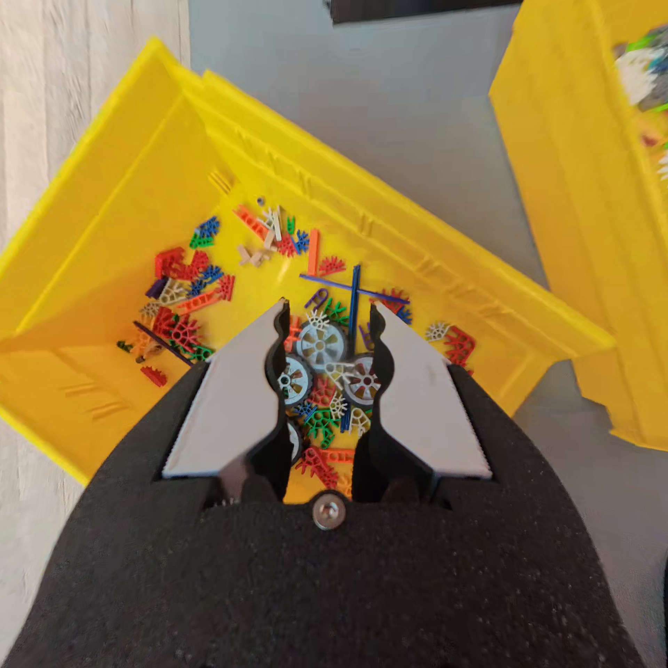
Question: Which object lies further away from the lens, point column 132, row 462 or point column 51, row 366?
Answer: Point column 51, row 366

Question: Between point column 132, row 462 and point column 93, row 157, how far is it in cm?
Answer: Approximately 17.9 centimetres

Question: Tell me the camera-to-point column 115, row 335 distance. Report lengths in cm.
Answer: Approximately 24.0 centimetres

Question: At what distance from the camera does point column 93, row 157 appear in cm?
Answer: Approximately 15.5 centimetres

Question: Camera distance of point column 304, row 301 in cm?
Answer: Approximately 23.8 centimetres

